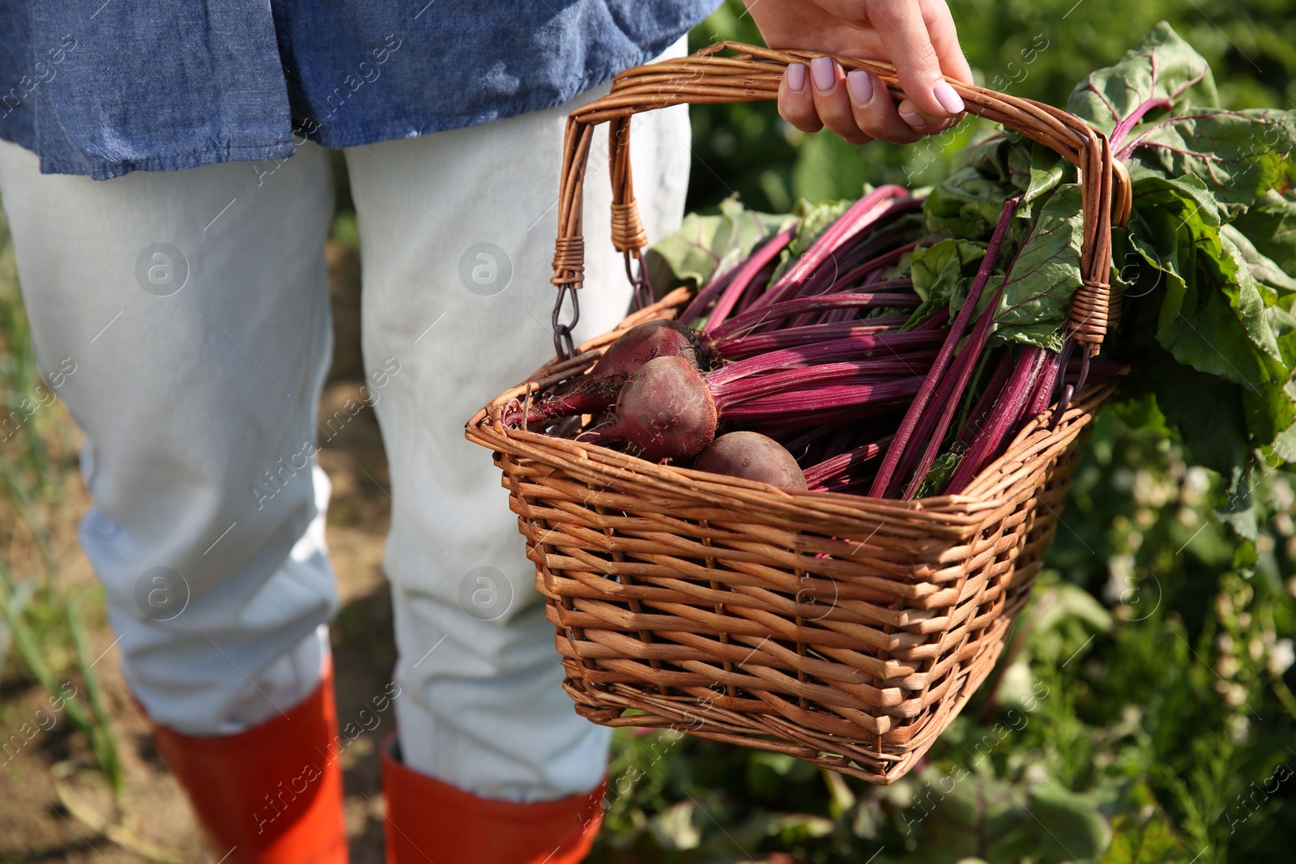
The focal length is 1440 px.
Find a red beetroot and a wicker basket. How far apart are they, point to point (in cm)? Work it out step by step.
Red beetroot: at (622, 369), depth ≈ 86.5 cm
Wicker basket: at (773, 556), depth ≈ 74.8 cm
Difference across the image ≈ 13.0 cm
Depth difference = 86.5 - 74.8 = 11.7 cm
Distance = sqrt(difference across the image^2 + depth difference^2) = sqrt(13.0^2 + 11.7^2) = 17.5 cm
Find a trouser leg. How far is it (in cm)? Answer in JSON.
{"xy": [451, 368], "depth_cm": 95.1}
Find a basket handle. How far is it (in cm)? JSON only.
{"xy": [765, 84], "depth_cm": 84.4}
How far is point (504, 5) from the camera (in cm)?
86.2
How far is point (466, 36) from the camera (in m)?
0.867
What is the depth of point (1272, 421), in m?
0.877
